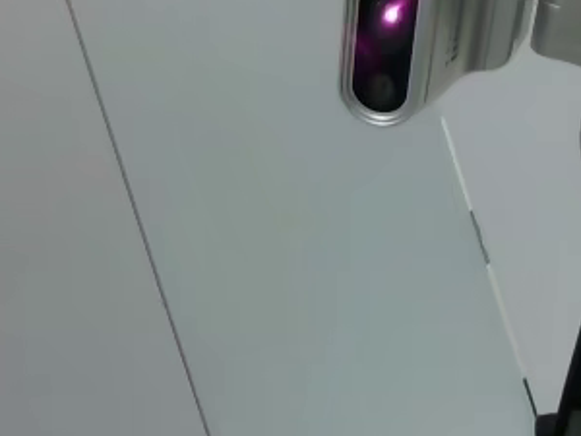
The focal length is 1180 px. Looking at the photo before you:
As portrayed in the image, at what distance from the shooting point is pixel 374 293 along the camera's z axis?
0.851 meters

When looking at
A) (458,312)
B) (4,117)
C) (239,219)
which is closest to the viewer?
(4,117)

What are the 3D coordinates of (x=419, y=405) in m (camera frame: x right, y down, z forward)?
(0.092, 0.136, 0.870)

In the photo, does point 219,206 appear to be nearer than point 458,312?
Yes

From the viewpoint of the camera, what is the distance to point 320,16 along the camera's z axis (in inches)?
34.02

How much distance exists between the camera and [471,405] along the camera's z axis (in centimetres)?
93.1

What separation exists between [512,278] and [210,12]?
0.366 metres

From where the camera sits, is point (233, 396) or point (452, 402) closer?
point (233, 396)

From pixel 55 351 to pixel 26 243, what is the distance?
57mm

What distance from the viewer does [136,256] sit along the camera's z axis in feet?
2.144

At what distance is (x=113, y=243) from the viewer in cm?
63.9

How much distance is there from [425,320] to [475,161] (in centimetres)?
14.9

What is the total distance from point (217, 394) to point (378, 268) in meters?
0.212

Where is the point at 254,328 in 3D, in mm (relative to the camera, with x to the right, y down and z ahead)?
(-22, 69, 732)

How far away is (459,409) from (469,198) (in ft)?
0.579

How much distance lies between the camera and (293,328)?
0.764 meters

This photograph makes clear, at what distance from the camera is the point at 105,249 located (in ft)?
2.079

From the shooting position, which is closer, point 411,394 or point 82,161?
point 82,161

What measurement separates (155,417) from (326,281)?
0.668ft

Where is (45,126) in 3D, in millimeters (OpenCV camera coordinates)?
(-129, -48, 614)

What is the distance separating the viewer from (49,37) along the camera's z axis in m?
0.630

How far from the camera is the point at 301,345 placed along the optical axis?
0.766 metres

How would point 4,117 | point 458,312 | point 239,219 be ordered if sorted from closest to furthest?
point 4,117 < point 239,219 < point 458,312
